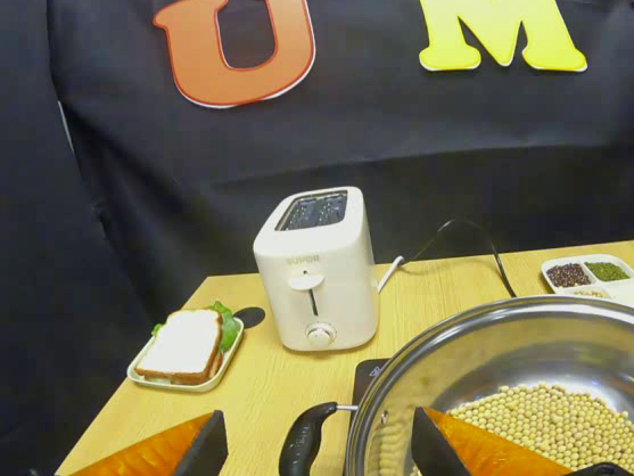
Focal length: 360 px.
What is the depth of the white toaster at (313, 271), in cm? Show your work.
True size ≈ 12.3 cm
Opposite edges: (261, 279), (373, 262)
Size in pixels = √((373 − 261)² + (279 − 262)²) = 113 px
Depth = focal length × true size / size in pixels = 360 × 12.3 / 113 = 39.2 cm
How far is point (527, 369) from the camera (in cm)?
26.0
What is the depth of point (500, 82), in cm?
51.2
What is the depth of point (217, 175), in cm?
63.3
